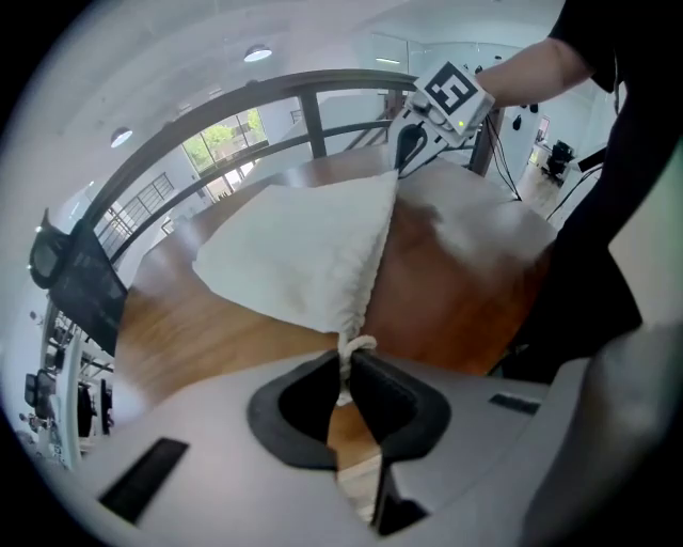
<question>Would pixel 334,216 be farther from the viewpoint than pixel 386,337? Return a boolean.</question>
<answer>True</answer>
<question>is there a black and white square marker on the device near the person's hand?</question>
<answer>yes, there's a black and white marker on it.</answer>
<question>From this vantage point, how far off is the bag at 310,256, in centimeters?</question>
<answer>Depth: 19.7 cm.</answer>
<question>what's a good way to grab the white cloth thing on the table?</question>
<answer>pinch it by the cord</answer>
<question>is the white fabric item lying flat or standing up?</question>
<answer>it's lying mostly flat on the table.</answer>
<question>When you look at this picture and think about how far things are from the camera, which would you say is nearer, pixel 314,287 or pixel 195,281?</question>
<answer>Pixel 314,287 is closest.</answer>
